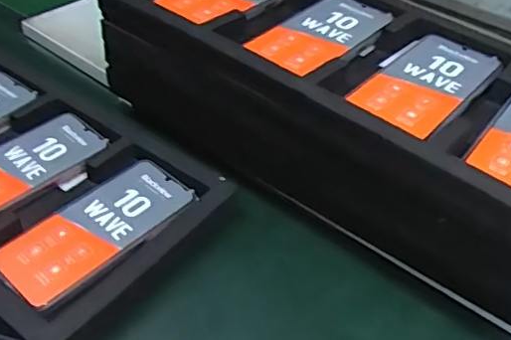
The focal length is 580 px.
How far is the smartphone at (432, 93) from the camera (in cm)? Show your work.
Opposite edges: (345, 98), (500, 62)
Physical size across the view ≈ 14.0 cm
Size in pixels = sqrt((500 - 345)^2 + (98 - 62)^2) = 159 px
Depth = focal length * physical size / size in pixels = 580 * 14.0 / 159 = 51.1 cm
